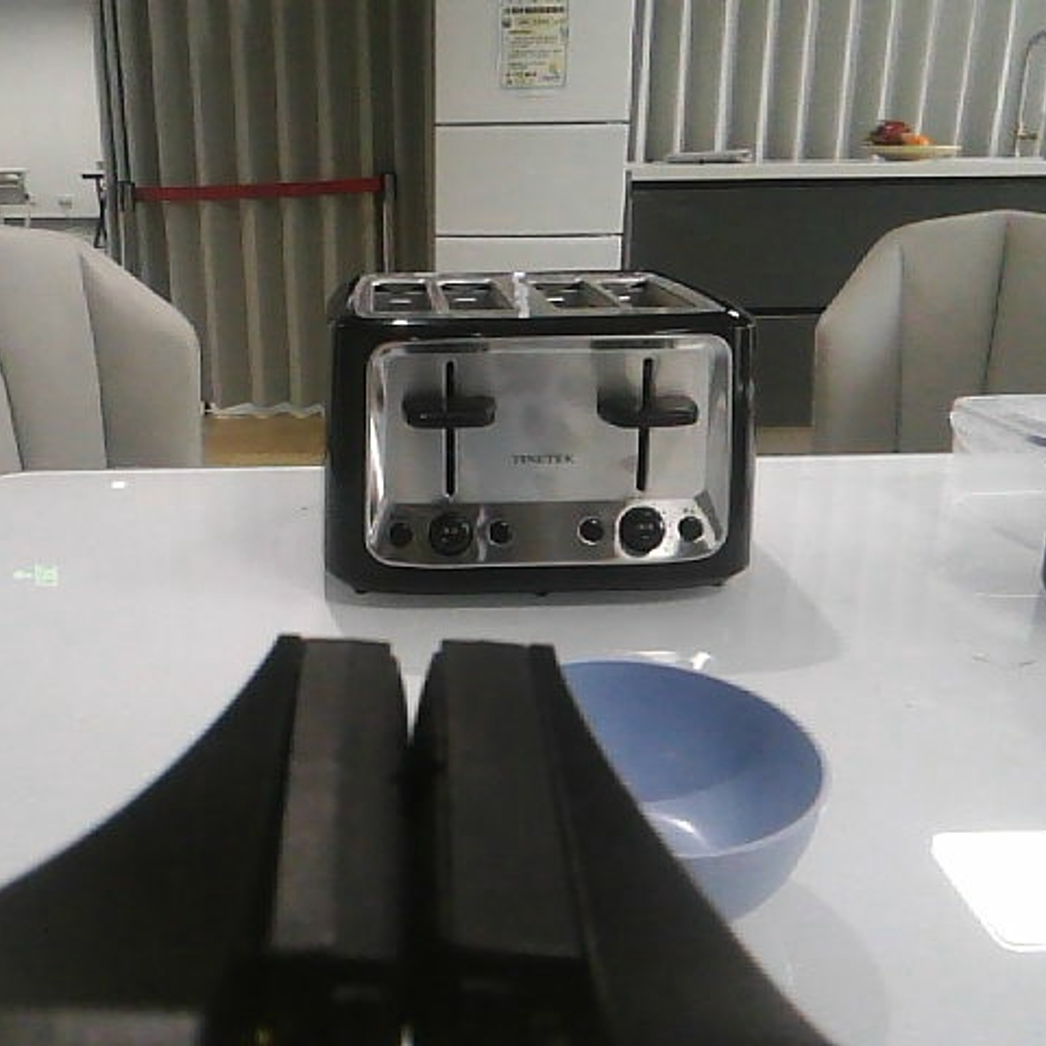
[INFO] the toaster located at (539, 432) span across: 10 in
[INFO] nearer item, the toaster located at (539, 432) vs the blue bowl located at (698, 774): the blue bowl
